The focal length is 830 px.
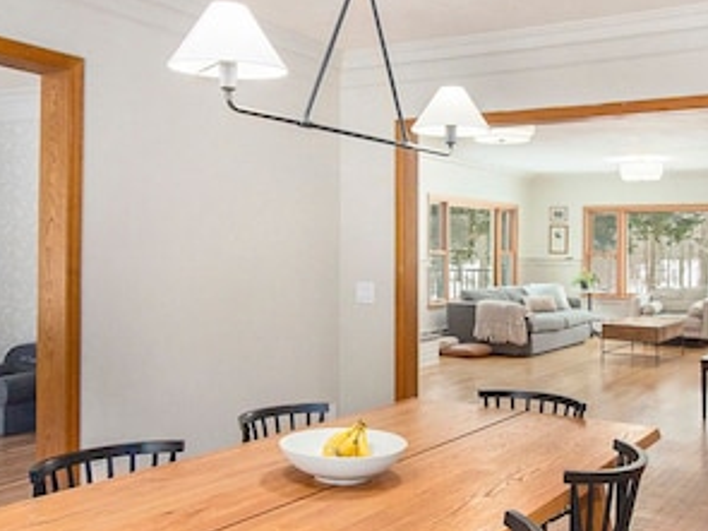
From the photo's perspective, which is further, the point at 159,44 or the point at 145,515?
the point at 159,44

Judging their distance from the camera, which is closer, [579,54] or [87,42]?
[87,42]

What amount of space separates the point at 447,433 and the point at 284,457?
0.65 m

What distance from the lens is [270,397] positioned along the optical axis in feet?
14.7

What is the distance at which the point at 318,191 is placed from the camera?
485cm

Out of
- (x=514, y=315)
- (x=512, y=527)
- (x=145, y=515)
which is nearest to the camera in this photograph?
(x=512, y=527)

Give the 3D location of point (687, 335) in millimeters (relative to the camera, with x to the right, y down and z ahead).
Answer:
(4337, 905, 10498)

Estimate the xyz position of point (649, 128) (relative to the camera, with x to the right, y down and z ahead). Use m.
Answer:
(2.92, -1.34, 8.06)

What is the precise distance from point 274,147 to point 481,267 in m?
8.44

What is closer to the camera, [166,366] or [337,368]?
[166,366]

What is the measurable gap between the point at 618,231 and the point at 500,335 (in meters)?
3.74

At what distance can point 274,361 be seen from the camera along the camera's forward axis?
14.8ft

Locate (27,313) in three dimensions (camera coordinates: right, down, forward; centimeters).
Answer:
(-268, 40, 708)

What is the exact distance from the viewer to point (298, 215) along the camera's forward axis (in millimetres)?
4700

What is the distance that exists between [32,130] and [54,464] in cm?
534

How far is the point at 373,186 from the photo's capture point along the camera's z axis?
490 cm

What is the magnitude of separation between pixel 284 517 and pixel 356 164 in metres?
3.27

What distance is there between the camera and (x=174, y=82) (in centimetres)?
392

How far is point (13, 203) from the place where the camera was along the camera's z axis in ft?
23.4

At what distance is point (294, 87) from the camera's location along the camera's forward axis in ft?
15.2

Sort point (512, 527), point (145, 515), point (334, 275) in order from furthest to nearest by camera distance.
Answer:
point (334, 275)
point (145, 515)
point (512, 527)

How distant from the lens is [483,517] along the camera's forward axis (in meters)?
1.91

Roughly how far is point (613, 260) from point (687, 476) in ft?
28.2
